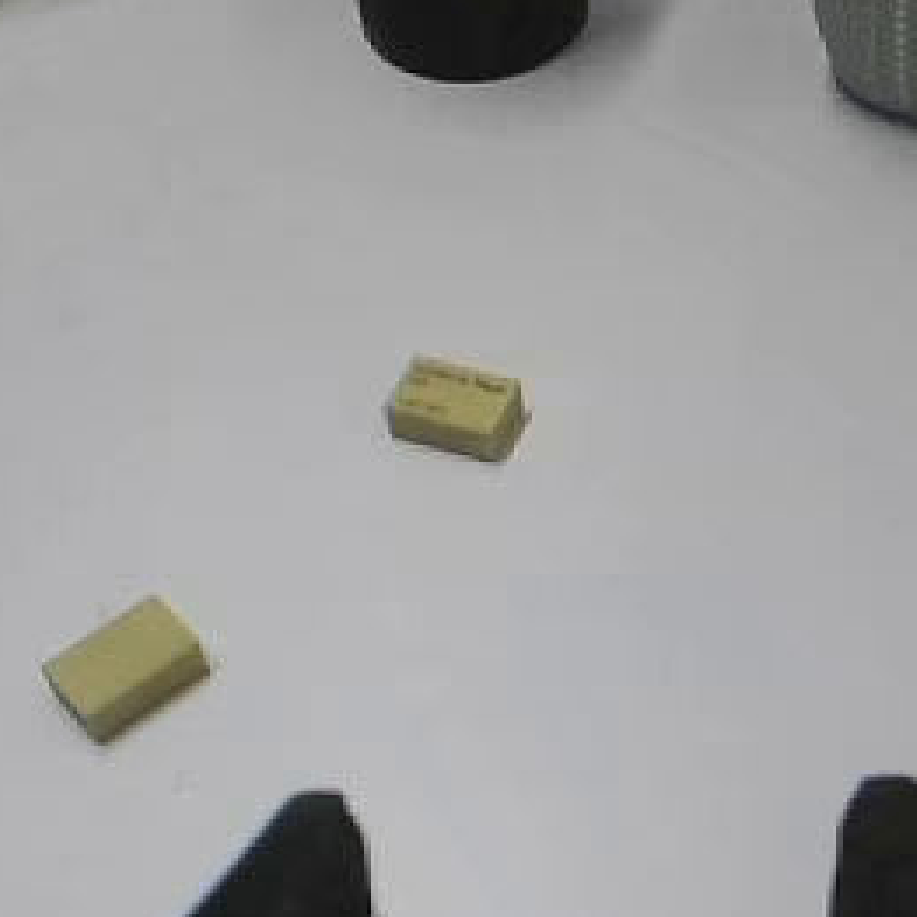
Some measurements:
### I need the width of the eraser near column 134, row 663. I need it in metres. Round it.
~0.02 metres.

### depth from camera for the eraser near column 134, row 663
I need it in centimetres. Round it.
~40 centimetres.

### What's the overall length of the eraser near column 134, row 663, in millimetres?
~32 millimetres.

